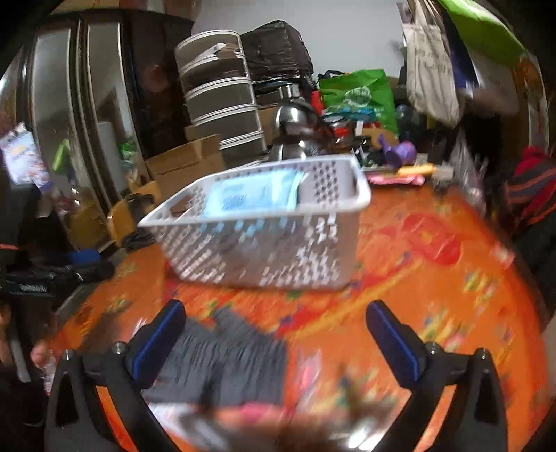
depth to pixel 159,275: 37cm
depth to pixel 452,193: 40cm
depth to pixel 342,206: 18cm
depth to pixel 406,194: 44cm
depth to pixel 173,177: 56cm
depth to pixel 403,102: 80cm
